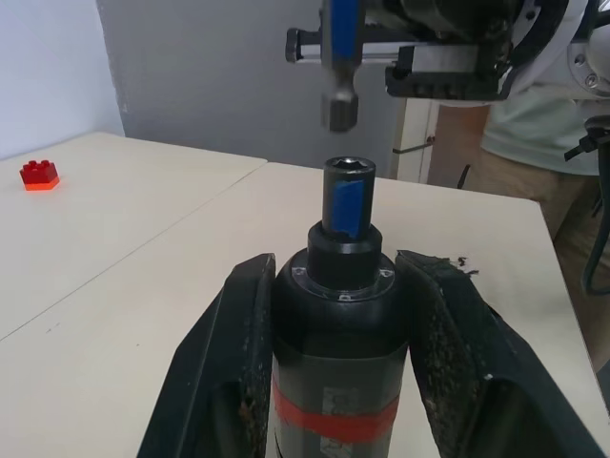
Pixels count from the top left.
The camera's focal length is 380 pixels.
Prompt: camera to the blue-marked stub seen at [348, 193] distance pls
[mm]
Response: 74 millimetres

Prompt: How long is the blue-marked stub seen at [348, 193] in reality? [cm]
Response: 1.1 centimetres

